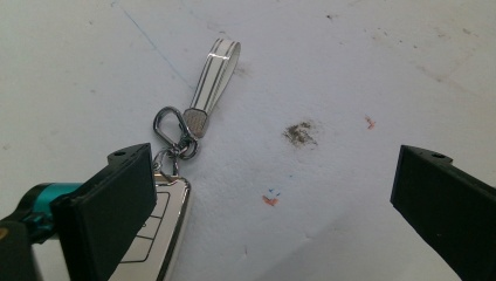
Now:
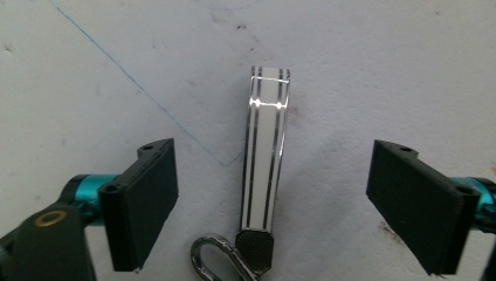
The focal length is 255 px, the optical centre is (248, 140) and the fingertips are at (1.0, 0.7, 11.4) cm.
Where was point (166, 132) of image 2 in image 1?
[162, 68]
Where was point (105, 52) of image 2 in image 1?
[142, 31]
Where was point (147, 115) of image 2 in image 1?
[154, 59]
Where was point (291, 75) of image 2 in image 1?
[240, 47]
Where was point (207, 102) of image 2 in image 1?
[191, 59]
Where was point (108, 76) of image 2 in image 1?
[139, 40]
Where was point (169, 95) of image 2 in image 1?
[170, 53]
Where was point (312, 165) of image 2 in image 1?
[246, 97]
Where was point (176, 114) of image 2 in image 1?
[171, 61]
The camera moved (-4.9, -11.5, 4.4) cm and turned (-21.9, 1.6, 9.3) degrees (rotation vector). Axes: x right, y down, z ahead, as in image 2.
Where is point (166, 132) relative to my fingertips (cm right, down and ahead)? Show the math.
Match in image 1: (162, 68)
Lens distortion: small
Without the rotation = (162, 68) rotated by (21.9, -1.6, -9.3) degrees = (114, -37)
Disparity in y = -37 - 132 = -169 px
Pixels from centre = -37 - 140 = -177 px
Depth = (focal length · move down - pixels from centre · move ahead) / disparity = (255 · (-11.5) - (-177) · 4.4) / (-169) = (-2932.5 - (-778.8)) / (-169) = -2153.7 / (-169) = 12.7 cm
Right of the camera = (x - centre x) · depth / focal length = (166 - 248) · 12.7 / 255 = -4.1 cm
Down from the camera = (y - centre y) · depth / focal length = (132 - 140) · 12.7 / 255 = -0.4 cm
Offset = (right, down, depth) - fingertips = (-4.1, -0.4, 12.7) - (1.0, 0.7, 11.4) = (-5.1, -1.1, 1.3) cm
Is that point where the fingertips would close? no
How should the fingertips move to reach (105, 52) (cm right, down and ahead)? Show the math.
Match in image 1: (142, 31)
Lens distortion: small
Without the rotation = (142, 31) rotated by (21.9, -1.6, -9.3) degrees = (71, -90)
Disparity in y = -90 - 52 = -142 px
Pixels from centre = -90 - 140 = -230 px
Depth = (focal length · move down - pixels from centre · move ahead) / disparity = (255 · (-11.5) - (-230) · 4.4) / (-142) = (-2932.5 - (-1012)) / (-142) = -1920.5 / (-142) = 13.5 cm
Right of the camera = (x - centre x) · depth / focal length = (105 - 248) · 13.5 / 255 = -7.6 cm
Down from the camera = (y - centre y) · depth / focal length = (52 - 140) · 13.5 / 255 = -4.7 cm
Offset = (right, down, depth) - fingertips = (-7.6, -4.7, 13.5) - (1.0, 0.7, 11.4) = (-8.6, -5.4, 2.1) cm
Is that point where the fingertips would close? no
